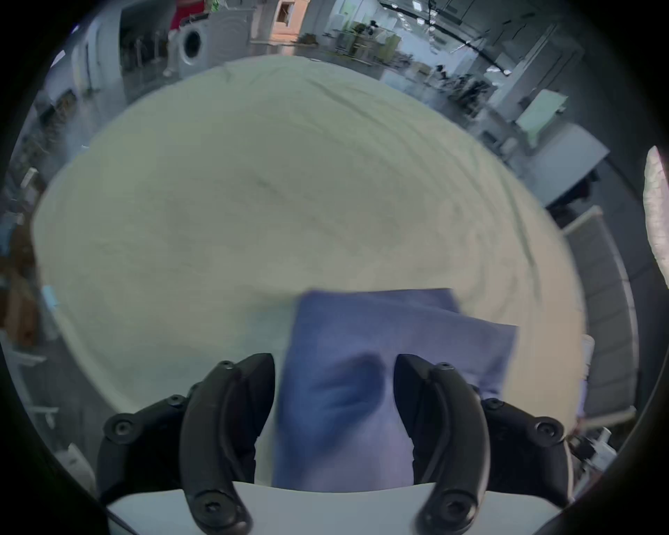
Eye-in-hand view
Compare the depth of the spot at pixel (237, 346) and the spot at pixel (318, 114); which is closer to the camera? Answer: It's the spot at pixel (237, 346).
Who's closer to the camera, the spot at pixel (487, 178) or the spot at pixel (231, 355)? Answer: The spot at pixel (231, 355) is in front.
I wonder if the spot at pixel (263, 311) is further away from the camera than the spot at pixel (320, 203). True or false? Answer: False.
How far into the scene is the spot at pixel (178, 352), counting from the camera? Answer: Close to 11.5 centimeters.
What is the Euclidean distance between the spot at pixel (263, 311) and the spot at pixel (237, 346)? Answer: approx 3.4 centimeters
